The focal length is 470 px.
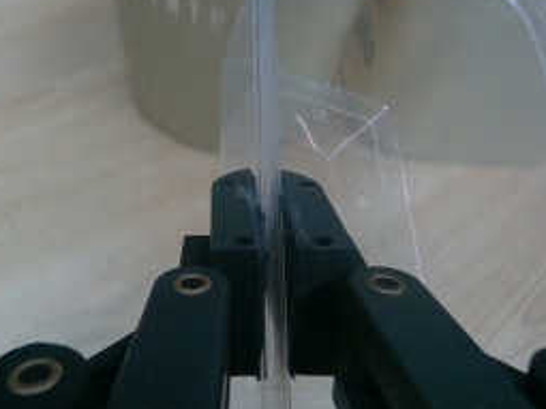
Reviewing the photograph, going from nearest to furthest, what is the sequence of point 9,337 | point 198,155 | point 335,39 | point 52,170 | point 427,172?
point 9,337
point 335,39
point 52,170
point 198,155
point 427,172

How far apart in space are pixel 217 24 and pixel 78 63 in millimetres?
151

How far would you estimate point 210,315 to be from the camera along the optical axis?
67 mm

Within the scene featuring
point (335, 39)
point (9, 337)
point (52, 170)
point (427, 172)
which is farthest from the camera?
point (427, 172)

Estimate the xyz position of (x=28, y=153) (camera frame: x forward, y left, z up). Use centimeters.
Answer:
(26.1, 14.6, 3.1)

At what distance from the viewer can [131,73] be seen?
0.881 feet

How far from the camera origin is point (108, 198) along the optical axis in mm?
254

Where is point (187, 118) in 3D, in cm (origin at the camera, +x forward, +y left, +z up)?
(26.7, 5.0, 5.0)

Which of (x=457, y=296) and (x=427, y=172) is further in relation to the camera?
(x=427, y=172)

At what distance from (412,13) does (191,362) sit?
21.5 centimetres

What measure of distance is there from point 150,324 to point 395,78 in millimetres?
229

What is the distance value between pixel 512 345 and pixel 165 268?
180 mm

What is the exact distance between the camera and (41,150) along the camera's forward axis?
26.4 centimetres

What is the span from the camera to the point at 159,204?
25.8cm

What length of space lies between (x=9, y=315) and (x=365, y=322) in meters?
0.20

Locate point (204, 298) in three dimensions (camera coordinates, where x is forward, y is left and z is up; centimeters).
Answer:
(7.0, 1.1, -1.4)

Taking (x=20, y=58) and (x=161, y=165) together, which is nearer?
(x=161, y=165)

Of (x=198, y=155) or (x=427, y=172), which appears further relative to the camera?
(x=427, y=172)

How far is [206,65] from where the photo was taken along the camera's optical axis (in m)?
0.23

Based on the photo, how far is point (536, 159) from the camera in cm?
32.3

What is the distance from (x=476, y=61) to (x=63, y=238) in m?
0.23

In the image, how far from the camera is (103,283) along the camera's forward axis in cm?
22.5

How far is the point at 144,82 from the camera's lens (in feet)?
0.85
